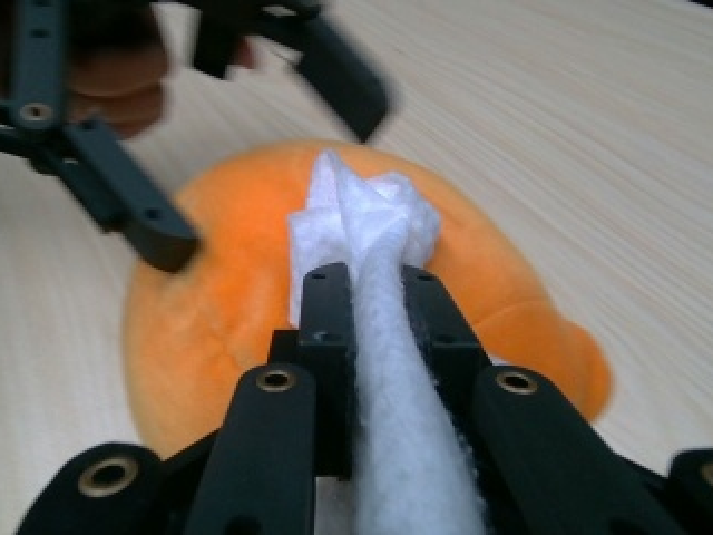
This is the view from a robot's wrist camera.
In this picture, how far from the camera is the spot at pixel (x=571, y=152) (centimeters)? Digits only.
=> 30.5
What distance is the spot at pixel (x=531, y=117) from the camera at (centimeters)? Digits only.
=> 33.0
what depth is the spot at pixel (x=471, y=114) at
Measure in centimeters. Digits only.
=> 33.3
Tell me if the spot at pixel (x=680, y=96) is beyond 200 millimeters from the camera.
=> yep
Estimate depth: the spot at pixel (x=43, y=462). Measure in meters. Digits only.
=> 0.178
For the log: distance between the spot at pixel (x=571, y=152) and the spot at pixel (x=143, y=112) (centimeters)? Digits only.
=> 24.6
